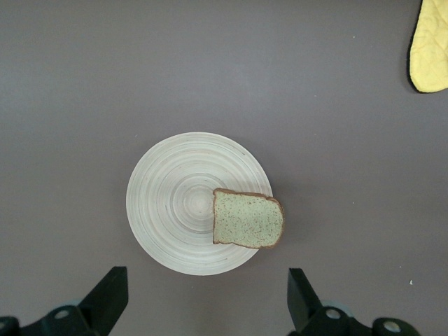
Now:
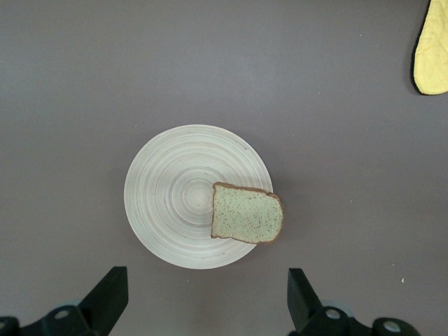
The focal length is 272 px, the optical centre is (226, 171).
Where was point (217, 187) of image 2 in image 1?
[217, 193]
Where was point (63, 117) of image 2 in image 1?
[66, 130]
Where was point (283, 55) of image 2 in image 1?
[277, 60]
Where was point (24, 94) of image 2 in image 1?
[29, 109]
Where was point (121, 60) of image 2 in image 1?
[120, 73]
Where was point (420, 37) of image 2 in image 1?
[414, 35]
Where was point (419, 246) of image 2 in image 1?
[426, 246]
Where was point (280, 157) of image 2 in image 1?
[279, 161]
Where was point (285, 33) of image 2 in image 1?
[279, 39]
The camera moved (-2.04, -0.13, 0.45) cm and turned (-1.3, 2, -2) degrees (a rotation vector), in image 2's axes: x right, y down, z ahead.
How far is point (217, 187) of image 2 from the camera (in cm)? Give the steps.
Same point in image 1: (217, 193)
Lens distortion: small
Without the rotation = (217, 193) rotated by (1.3, -2, 2) degrees = (207, 186)
Shift in x = 207 - 217 = -10 px
Pixels from centre = 207 - 226 = -19 px
Depth = (focal length × move right - pixels from centre × move ahead) / shift = (272 × (-2.04) - (-19) × 0.45) / (-10) = (-554.88 - (-8.55)) / (-10) = -546.33 / (-10) = 54.6 cm
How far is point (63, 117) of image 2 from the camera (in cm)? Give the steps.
Same point in image 1: (66, 130)
Lens distortion: small
Without the rotation = (66, 130) rotated by (1.3, -2, 2) degrees = (54, 117)
Shift in x = 54 - 63 = -9 px, too small to triangulate
Estimated depth ≈ 55.2 cm
